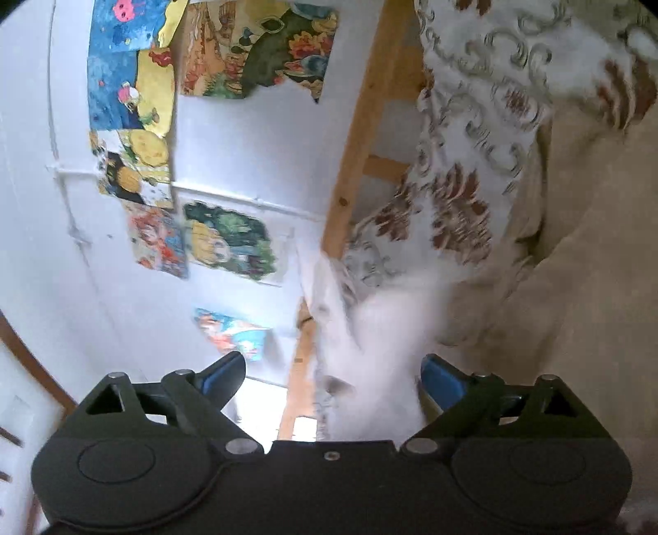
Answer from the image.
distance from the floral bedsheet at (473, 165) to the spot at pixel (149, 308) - 55 inches
